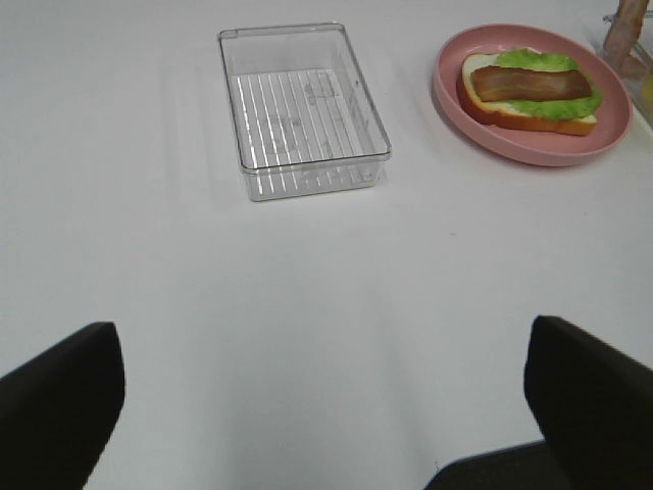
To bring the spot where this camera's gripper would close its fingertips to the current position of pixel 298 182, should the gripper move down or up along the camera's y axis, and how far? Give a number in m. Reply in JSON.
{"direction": "up", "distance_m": 0.067}

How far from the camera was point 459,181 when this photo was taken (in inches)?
19.23

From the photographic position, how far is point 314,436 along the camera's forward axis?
33.9 cm

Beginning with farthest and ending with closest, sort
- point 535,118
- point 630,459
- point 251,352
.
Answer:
point 535,118 → point 251,352 → point 630,459

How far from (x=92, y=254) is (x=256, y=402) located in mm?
181

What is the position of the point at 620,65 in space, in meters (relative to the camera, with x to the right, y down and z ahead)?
(0.344, -0.182, 0.591)

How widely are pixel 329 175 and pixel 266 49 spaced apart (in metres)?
0.18

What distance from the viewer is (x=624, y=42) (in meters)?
0.58

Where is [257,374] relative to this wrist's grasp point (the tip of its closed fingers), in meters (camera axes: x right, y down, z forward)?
(-0.048, 0.077, 0.241)

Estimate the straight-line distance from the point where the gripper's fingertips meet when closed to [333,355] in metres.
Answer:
0.26

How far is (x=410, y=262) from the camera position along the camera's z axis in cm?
42.9

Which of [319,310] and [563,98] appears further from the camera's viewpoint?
[563,98]

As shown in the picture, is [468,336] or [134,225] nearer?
[468,336]

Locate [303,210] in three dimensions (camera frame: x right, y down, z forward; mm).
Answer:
(-19, -10, 452)

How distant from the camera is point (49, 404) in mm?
91

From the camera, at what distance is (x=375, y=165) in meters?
0.45

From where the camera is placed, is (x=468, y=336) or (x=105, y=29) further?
(x=105, y=29)

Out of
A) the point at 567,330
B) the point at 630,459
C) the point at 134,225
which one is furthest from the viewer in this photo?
the point at 134,225

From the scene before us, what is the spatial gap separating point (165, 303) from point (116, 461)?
11.2 cm

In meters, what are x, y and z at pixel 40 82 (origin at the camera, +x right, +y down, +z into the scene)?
(-0.286, -0.141, 0.512)

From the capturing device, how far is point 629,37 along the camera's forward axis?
0.57m

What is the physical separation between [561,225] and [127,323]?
0.38 metres

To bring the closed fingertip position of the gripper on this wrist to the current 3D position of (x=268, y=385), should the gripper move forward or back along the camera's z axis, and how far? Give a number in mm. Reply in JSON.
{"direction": "forward", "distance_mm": 237}

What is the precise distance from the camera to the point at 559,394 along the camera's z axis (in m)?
0.11

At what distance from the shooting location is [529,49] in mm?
568

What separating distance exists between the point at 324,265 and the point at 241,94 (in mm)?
221

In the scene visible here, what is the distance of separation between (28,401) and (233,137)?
1.405ft
